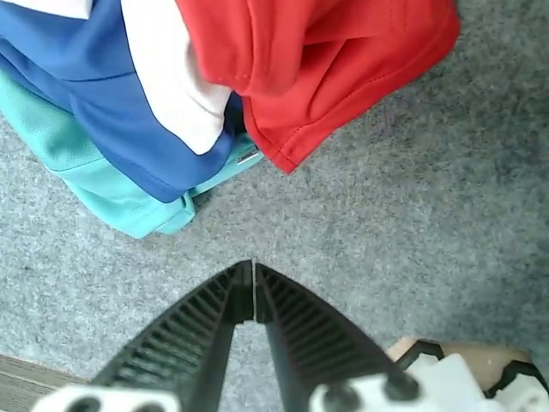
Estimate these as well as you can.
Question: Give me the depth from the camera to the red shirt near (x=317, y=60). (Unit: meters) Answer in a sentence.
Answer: The distance between the lens and the red shirt near (x=317, y=60) is 0.180 metres.

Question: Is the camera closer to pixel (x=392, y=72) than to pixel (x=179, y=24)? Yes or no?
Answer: No.

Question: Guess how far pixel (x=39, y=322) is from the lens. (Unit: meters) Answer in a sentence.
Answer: The range from the camera to pixel (x=39, y=322) is 0.295 metres.

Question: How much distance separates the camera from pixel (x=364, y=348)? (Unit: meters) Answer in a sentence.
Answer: The range from the camera to pixel (x=364, y=348) is 0.089 metres.

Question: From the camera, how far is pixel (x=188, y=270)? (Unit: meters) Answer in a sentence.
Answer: Pixel (x=188, y=270) lies at roughly 0.265 metres from the camera.

